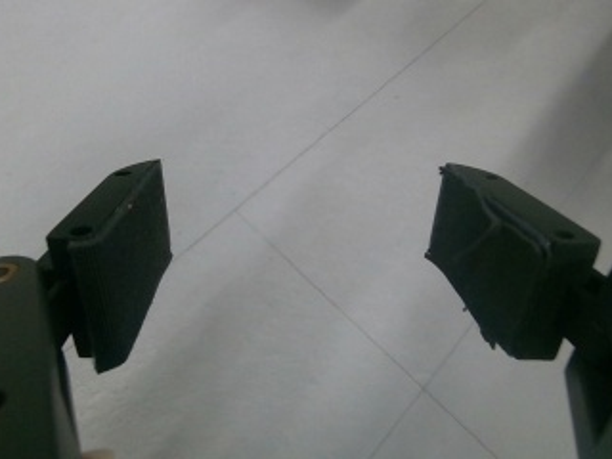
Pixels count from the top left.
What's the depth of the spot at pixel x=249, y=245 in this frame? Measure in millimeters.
155 millimeters
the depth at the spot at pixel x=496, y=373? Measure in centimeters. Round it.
15 centimeters
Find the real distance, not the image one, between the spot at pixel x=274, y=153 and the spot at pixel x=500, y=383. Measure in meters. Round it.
0.12 meters
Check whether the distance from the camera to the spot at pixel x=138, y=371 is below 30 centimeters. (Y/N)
Y
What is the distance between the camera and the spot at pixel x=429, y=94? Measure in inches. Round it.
8 inches
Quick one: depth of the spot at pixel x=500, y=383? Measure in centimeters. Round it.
15 centimeters
